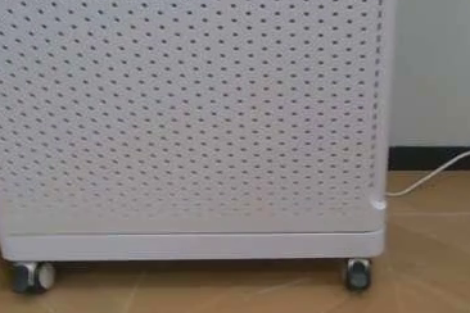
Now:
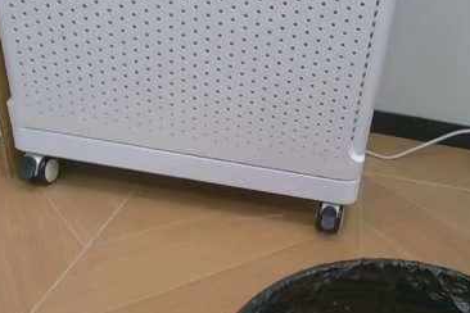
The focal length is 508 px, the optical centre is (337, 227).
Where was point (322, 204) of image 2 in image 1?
[349, 261]
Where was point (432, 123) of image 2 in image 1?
[435, 150]
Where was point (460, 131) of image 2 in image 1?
[466, 153]
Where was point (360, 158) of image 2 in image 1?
[381, 205]
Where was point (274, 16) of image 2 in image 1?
[268, 71]
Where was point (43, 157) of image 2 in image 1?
[35, 263]
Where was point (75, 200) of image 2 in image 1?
[78, 305]
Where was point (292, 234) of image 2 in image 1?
[321, 298]
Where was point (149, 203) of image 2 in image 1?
[160, 292]
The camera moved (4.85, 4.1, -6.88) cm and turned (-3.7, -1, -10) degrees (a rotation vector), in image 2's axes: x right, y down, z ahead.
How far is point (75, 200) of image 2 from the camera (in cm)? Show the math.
Match in image 1: (78, 305)
Lens distortion: small
Corrected for the turn = (78, 305) rotated by (3.7, 1, 10) degrees = (84, 227)
Parallax in y = 227 - 200 = 27 px
Pixels from centre = 227 - 227 = 0 px
Depth = (focal length * move down - pixels from centre * move ahead) / parallax = (508 * 4.1 - 0 * (-6.88)) / 27 = (2082.8 - 0) / 27 = 2082.8 / 27 = 77.1 cm
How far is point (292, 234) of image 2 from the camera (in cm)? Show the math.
Match in image 1: (321, 298)
Lens distortion: small
Corrected for the turn = (321, 298) rotated by (3.7, 1, 10) degrees = (321, 262)
Parallax in x = 321 - 292 = 29 px
Pixels from centre = 321 - 337 = -16 px
Depth = (focal length * move right - pixels from centre * move ahead) / parallax = (508 * 4.85 - (-16) * (-6.88)) / 29 = (2463.8 - 110.08) / 29 = 2353.72 / 29 = 81.2 cm
